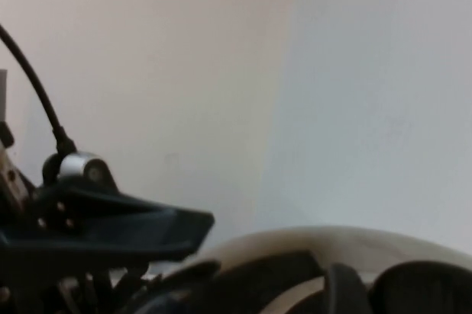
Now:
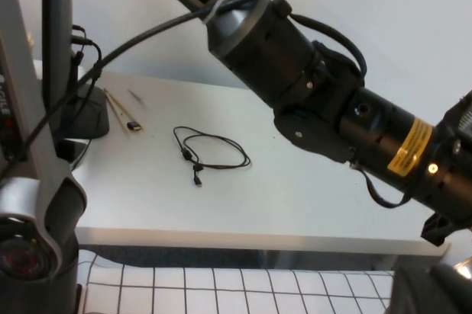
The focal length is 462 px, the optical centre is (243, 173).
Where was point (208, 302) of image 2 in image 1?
out of view
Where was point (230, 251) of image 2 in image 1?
out of view
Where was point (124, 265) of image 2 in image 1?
out of view
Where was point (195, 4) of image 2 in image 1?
moved
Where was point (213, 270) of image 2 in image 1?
out of view
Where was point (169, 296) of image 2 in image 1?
out of view
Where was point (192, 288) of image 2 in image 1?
out of view
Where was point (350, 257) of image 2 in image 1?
out of view
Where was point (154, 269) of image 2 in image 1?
out of view
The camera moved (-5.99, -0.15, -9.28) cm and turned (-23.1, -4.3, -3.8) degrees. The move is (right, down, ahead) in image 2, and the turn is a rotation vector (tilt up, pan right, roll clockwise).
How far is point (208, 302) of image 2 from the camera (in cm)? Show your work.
In image 1: out of view, so can't triangulate
Depth by eye: about 58.5 cm
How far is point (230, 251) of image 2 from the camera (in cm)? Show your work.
In image 1: out of view, so can't triangulate
Depth by eye: about 69.7 cm
